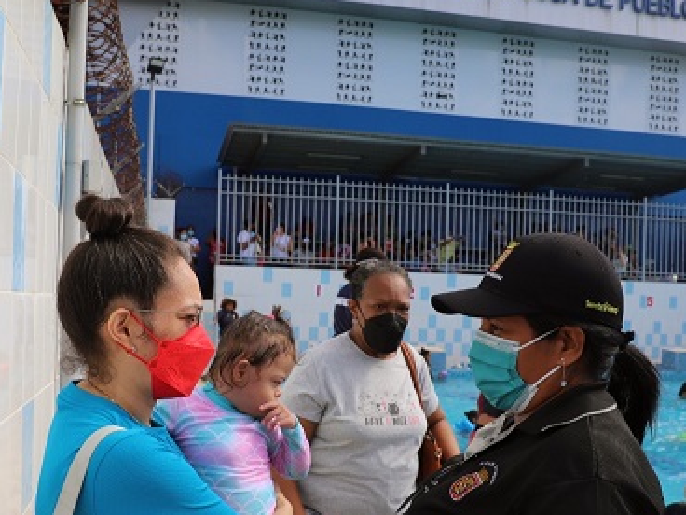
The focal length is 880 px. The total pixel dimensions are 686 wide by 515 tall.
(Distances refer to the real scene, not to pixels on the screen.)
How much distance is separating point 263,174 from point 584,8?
9920 mm

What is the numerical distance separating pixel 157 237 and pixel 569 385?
89 centimetres

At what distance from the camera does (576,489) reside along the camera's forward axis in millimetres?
1502

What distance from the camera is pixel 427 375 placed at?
367 cm

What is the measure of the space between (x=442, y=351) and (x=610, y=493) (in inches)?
594

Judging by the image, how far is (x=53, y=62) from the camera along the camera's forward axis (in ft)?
12.3

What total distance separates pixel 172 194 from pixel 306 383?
18.4 m

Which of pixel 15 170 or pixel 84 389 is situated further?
pixel 15 170

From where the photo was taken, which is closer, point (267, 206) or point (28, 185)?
point (28, 185)

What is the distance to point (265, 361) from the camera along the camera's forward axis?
2771 millimetres

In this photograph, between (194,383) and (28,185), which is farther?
(28,185)

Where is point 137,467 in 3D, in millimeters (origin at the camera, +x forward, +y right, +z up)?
(1459, -346, -352)

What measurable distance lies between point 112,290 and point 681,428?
13.1 metres

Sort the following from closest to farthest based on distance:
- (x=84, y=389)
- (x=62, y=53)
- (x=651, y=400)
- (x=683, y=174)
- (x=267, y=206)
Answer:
(x=84, y=389) < (x=651, y=400) < (x=62, y=53) < (x=267, y=206) < (x=683, y=174)

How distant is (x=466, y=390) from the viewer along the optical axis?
1533 centimetres

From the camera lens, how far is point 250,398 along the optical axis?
2739 millimetres

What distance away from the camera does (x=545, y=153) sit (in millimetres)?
20276

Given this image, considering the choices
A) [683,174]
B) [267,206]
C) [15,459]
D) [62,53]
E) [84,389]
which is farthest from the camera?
[683,174]

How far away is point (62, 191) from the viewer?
4275mm

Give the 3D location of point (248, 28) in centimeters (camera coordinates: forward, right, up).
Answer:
(2329, -245, 591)

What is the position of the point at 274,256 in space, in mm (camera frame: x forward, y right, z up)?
(17814, -1376, 11)

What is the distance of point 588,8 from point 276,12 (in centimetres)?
857

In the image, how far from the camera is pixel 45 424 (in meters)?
3.54
